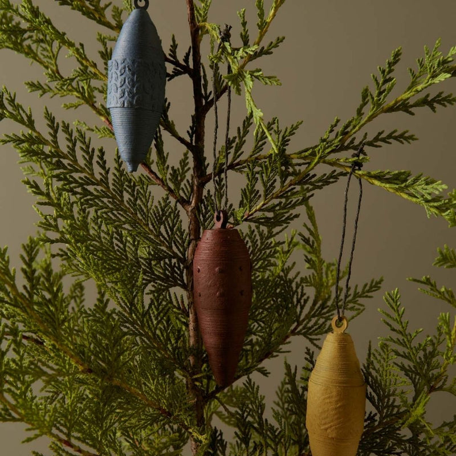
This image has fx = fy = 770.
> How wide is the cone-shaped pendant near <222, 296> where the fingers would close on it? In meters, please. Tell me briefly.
About 0.031 m.
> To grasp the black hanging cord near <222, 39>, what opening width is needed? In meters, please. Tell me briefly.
Just about 0.008 m.
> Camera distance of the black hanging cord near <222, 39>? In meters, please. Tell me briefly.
Roughly 0.430 m from the viewpoint.
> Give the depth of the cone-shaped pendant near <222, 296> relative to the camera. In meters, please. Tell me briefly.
Approximately 0.424 m.
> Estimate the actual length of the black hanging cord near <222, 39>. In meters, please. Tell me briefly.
Approximately 0.105 m.
